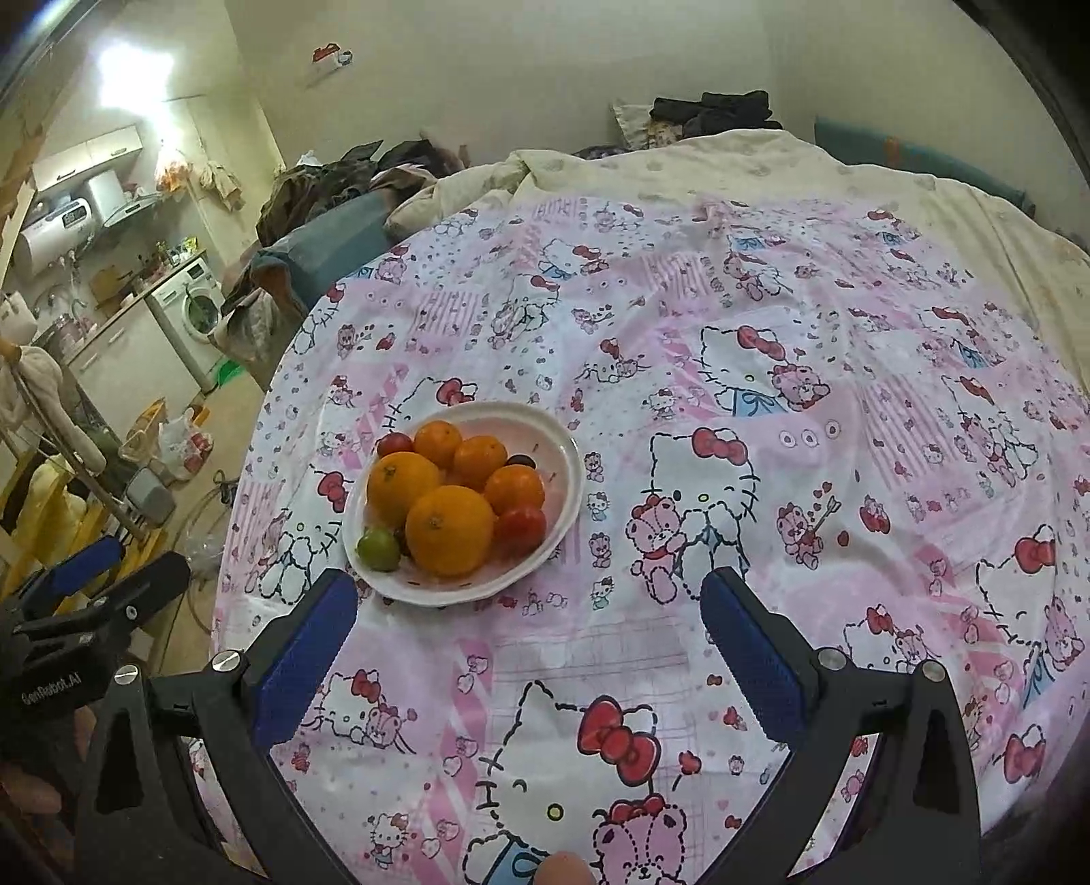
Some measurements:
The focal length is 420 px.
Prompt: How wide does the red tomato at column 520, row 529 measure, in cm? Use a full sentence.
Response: Measured across, the red tomato at column 520, row 529 comes to 3.4 cm.

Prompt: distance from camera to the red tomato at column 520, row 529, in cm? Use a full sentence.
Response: The red tomato at column 520, row 529 sits 26.9 cm from the camera.

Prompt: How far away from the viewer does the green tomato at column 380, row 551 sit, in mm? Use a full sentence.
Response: From where the picture was taken, the green tomato at column 380, row 551 is about 281 mm away.

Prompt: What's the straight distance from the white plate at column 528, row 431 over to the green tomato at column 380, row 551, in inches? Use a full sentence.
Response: Going straight from the white plate at column 528, row 431 to the green tomato at column 380, row 551 covers 6.2 in.

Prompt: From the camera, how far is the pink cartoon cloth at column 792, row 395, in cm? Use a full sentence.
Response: In camera coordinates, the pink cartoon cloth at column 792, row 395 has a depth of 31.0 cm.

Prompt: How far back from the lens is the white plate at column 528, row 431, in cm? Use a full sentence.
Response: The estimated depth of the white plate at column 528, row 431 from the camera is 35.9 cm.

